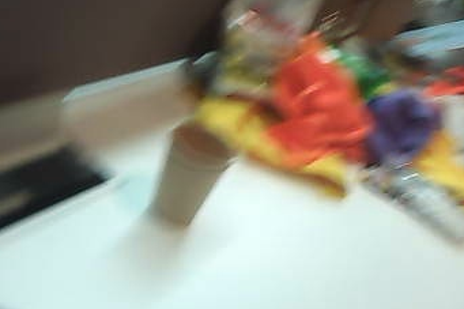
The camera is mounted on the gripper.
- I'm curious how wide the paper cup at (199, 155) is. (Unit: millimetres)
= 56
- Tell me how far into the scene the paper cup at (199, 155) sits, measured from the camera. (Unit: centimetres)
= 64.4
